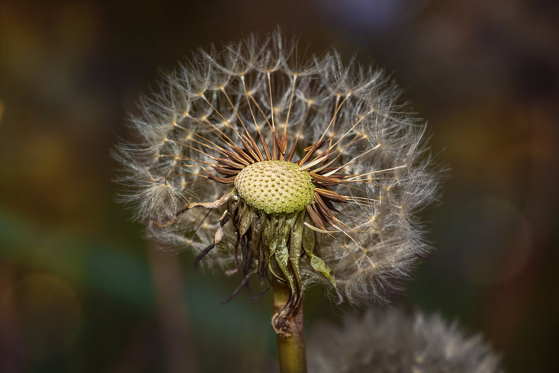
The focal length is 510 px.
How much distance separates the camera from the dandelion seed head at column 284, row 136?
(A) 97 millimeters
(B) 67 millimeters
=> (B)
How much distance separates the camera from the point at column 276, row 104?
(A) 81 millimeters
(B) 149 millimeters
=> (A)
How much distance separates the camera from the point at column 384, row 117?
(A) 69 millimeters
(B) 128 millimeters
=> (A)
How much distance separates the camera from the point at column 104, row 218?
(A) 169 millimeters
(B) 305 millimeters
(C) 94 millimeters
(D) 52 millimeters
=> (C)
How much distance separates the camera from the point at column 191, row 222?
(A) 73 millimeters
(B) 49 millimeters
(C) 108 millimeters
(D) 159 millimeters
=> (A)
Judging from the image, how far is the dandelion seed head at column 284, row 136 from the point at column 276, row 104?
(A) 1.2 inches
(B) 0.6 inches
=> (B)
